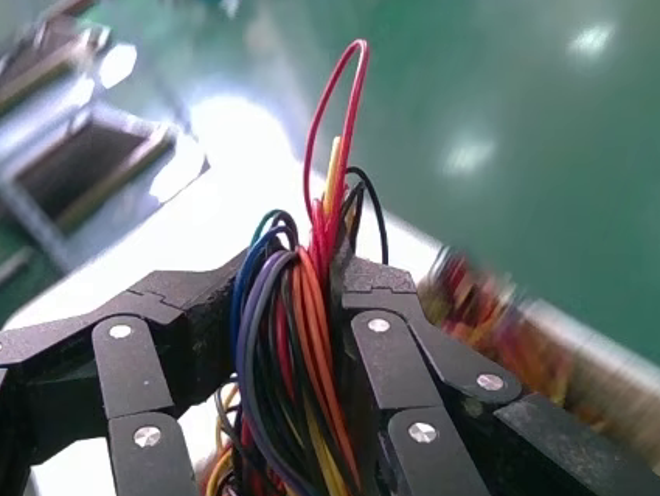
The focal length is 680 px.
Input: is point <319, 342> nearer to camera compared to point <98, 265>
(Y/N)
Output: Y.
Input: How far is point <128, 266> away from point <98, 265>?
Output: Around 73 millimeters.
Input: point <33, 224> vs point <657, 447>, which is further away
Output: Point <33, 224>.
Input: How far away does point <128, 266> sit from the point where this was shot?
Output: Around 1146 millimeters.
